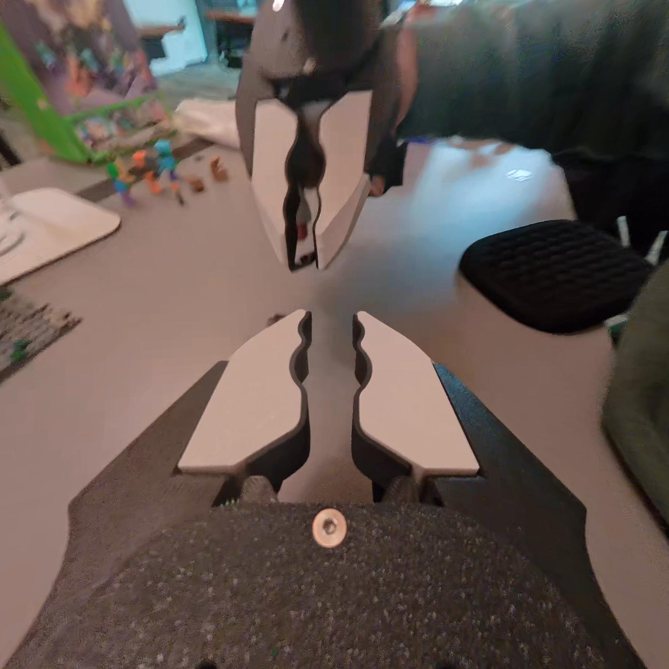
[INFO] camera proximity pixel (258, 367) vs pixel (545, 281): pixel (258, 367)
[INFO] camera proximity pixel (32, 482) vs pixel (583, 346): pixel (32, 482)
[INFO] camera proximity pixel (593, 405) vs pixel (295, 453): pixel (295, 453)
